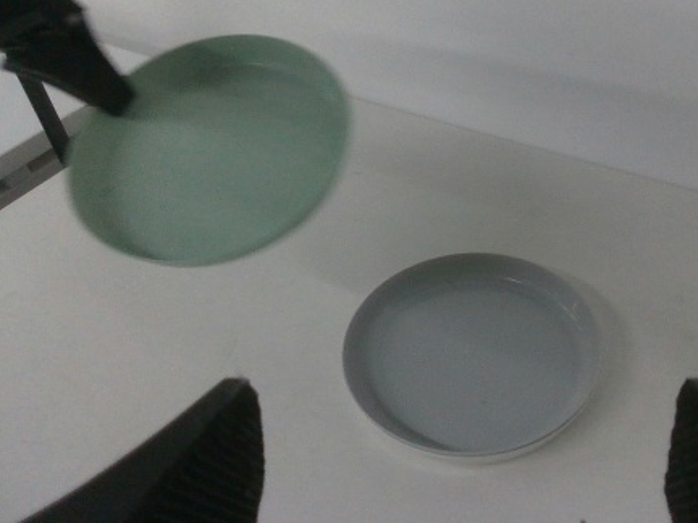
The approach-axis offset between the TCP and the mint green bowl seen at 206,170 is 0.36 m.
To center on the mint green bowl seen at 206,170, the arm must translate left.
